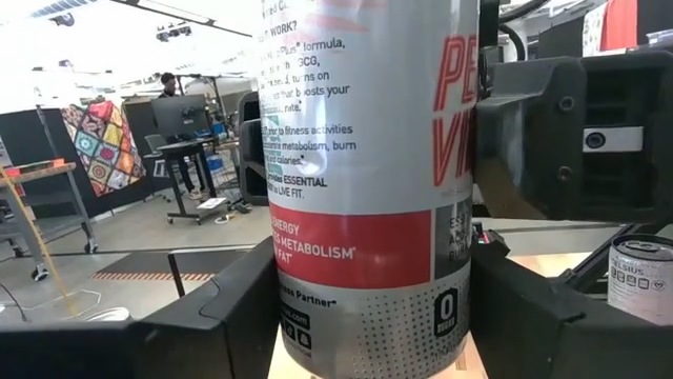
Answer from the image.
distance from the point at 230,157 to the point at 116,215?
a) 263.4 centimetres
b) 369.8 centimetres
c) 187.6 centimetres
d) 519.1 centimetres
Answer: c
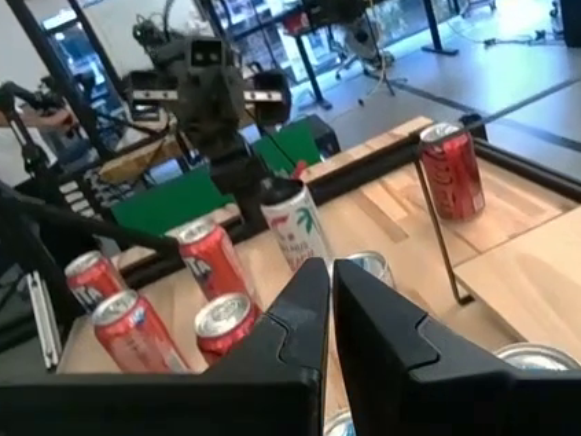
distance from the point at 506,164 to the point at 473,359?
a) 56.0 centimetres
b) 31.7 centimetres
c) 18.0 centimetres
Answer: a
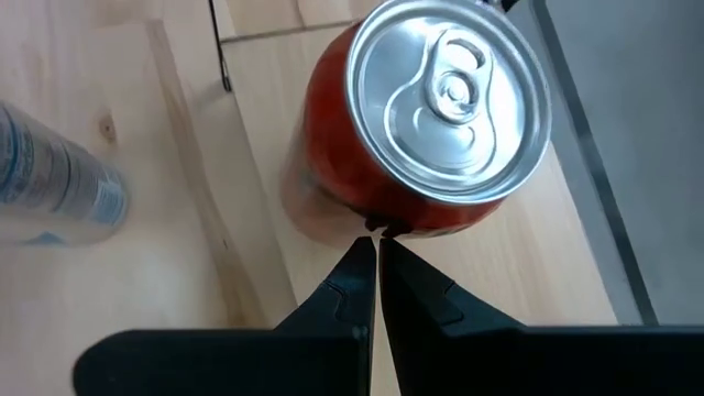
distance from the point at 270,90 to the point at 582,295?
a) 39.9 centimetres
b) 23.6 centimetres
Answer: b
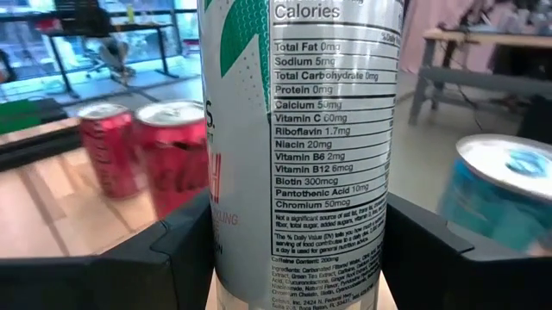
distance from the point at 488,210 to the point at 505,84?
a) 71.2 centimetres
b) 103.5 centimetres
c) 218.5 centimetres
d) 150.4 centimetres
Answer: c
